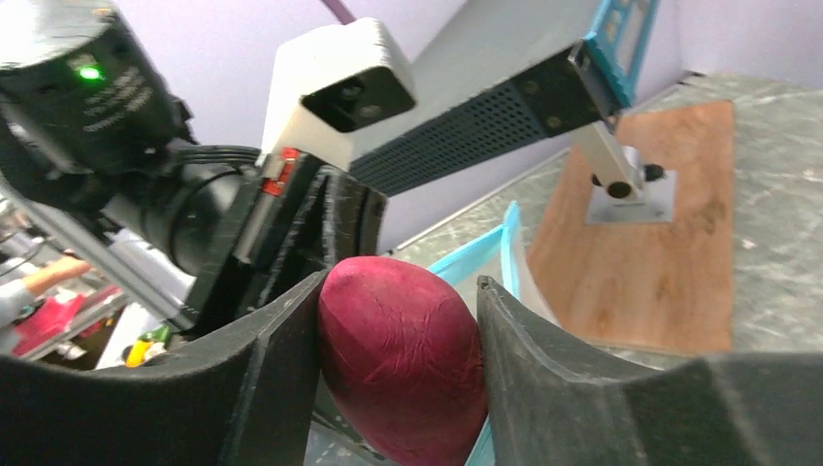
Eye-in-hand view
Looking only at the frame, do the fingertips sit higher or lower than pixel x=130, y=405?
The fingertips are higher in the frame.
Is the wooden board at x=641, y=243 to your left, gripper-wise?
no
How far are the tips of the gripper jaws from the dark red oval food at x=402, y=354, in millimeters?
Distance from the claw tips to the dark red oval food at x=402, y=354 is estimated at 36 millimeters.
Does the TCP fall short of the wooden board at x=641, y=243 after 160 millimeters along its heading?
yes
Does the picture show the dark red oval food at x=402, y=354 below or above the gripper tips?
In the picture, the dark red oval food at x=402, y=354 is below the gripper tips.
